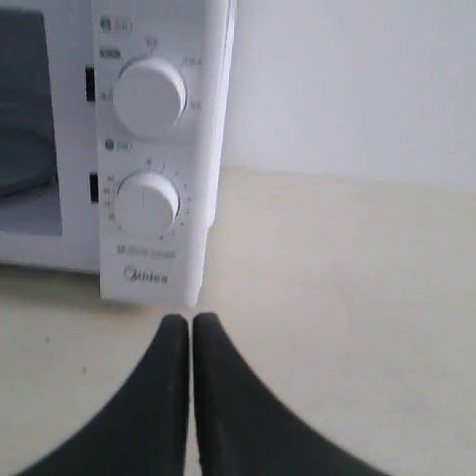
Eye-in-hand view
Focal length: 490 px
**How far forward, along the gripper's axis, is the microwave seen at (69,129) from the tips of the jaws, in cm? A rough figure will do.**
approximately 25 centimetres

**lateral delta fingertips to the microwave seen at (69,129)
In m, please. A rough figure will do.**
0.09 metres left

